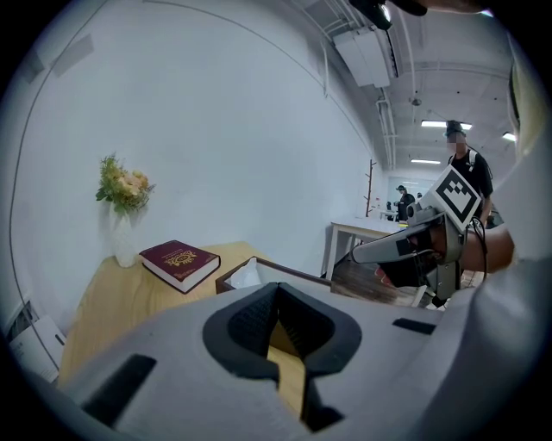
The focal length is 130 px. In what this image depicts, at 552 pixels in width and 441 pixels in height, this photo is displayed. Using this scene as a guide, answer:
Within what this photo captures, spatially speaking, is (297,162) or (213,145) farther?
(297,162)

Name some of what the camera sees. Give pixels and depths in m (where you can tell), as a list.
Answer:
- wooden table (98, 301)
- dark red book (179, 262): 0.300 m
- open box (293, 269)

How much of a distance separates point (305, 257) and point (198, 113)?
45.13 inches

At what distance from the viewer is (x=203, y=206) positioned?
486 millimetres

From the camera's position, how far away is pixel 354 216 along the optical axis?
167.4cm

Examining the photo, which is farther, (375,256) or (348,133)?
(348,133)

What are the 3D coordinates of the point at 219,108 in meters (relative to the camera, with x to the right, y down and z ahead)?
(-0.249, -0.488, 0.438)

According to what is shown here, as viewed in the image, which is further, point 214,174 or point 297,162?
point 297,162

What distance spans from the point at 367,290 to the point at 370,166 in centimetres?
184.6

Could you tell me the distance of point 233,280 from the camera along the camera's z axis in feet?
0.736

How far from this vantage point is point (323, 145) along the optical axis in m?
1.000

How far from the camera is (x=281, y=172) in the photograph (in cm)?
73.4

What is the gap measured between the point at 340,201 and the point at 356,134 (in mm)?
1234

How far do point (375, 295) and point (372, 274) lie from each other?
0.460 m

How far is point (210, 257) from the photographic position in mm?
362

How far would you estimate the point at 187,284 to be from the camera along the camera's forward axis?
25.5 cm

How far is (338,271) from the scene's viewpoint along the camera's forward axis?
5.123 ft

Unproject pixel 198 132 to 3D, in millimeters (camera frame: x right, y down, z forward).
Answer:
(-308, -350, 412)
